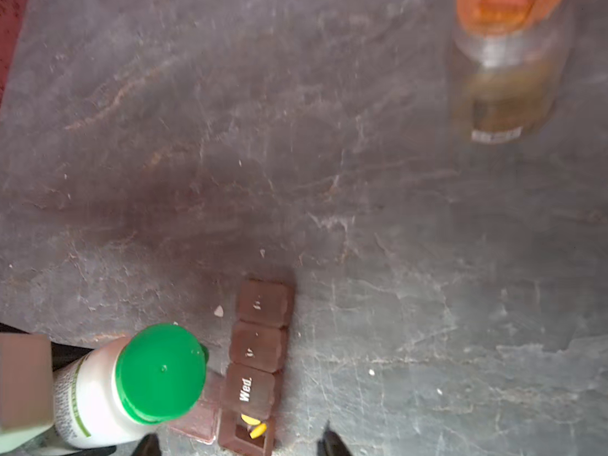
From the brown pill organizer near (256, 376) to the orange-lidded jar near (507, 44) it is 8.5 in.
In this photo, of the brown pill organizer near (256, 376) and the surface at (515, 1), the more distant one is the brown pill organizer near (256, 376).
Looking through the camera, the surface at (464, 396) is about 9.0 in away.
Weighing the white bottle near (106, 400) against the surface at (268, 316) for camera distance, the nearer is the white bottle near (106, 400).
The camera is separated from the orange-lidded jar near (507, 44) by 6.8 in.
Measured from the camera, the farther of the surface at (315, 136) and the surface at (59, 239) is the surface at (59, 239).
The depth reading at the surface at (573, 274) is 8.9 in.
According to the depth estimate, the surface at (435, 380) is 9.3 in from the camera.
